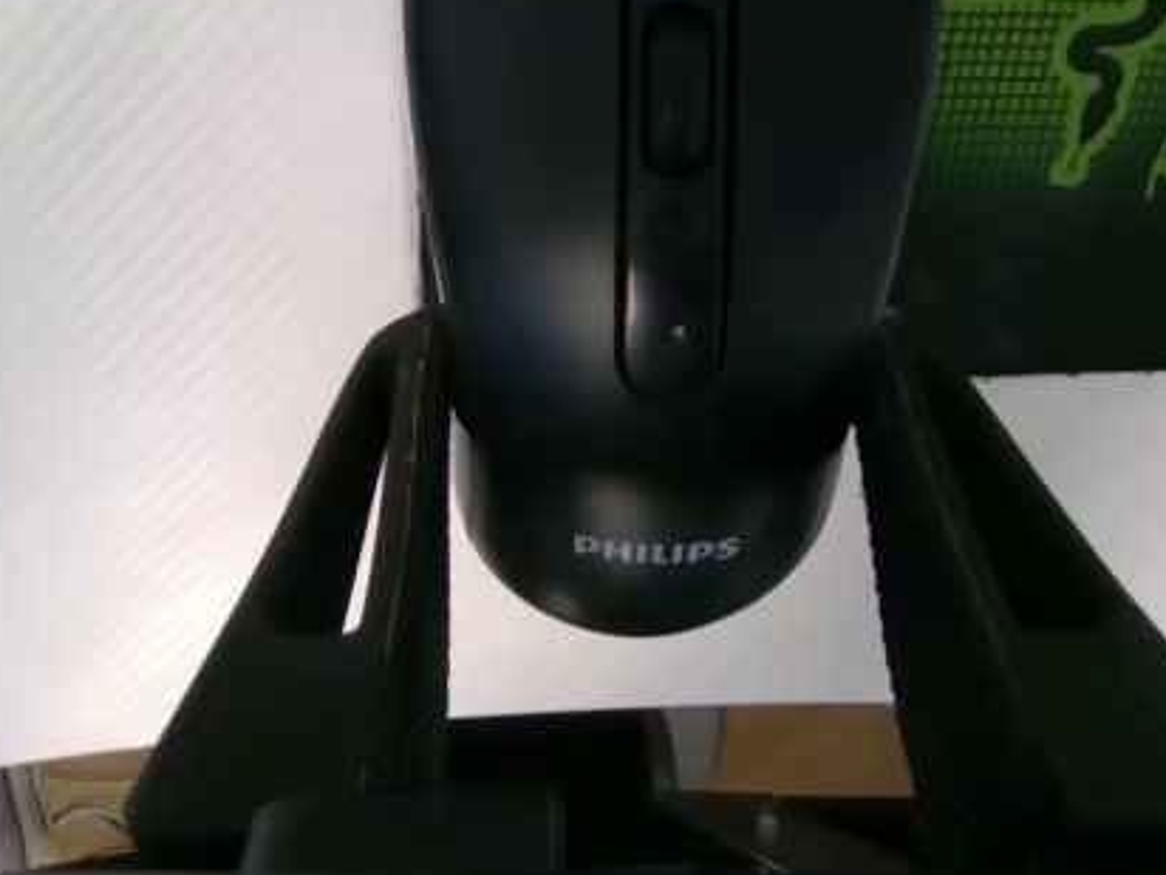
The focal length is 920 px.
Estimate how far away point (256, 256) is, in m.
0.208
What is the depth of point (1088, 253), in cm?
23.7
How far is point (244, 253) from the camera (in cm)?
20.7
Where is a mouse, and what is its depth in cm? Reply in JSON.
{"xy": [669, 24], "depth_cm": 8.9}
